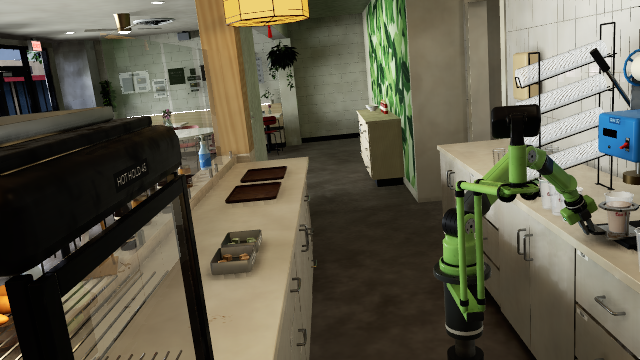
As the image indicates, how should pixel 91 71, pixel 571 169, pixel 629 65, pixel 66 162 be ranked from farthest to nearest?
pixel 91 71
pixel 571 169
pixel 629 65
pixel 66 162

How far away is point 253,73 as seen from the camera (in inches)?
227.84

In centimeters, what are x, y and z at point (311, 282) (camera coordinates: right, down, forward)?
(-5.7, 69.1, 347.9)

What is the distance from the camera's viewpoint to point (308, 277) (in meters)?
3.200

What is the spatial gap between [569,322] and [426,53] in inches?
152.18

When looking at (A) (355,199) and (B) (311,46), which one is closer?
(A) (355,199)

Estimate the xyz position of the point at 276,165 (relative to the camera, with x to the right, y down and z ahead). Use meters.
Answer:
(-0.342, -0.114, 4.058)

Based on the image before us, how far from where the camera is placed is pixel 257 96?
5940 millimetres

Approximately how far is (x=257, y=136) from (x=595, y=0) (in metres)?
3.618

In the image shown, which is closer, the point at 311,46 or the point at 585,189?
the point at 585,189

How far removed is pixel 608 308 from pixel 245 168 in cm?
287.1

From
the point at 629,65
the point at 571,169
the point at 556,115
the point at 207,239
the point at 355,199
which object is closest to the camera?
the point at 207,239

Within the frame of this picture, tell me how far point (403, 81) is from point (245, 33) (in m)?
1.884

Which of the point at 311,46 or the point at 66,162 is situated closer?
the point at 66,162

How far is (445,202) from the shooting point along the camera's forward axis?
13.840ft

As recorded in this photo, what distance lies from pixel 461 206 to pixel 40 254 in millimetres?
1030

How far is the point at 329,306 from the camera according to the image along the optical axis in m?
3.481

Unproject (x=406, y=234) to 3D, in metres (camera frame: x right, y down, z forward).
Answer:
(0.799, 0.503, 4.764)

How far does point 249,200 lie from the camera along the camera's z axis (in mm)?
2967

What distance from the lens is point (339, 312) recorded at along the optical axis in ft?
11.097

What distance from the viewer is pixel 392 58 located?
6763 millimetres

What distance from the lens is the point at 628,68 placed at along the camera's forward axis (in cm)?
253.3

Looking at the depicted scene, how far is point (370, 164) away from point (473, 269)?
16.923ft
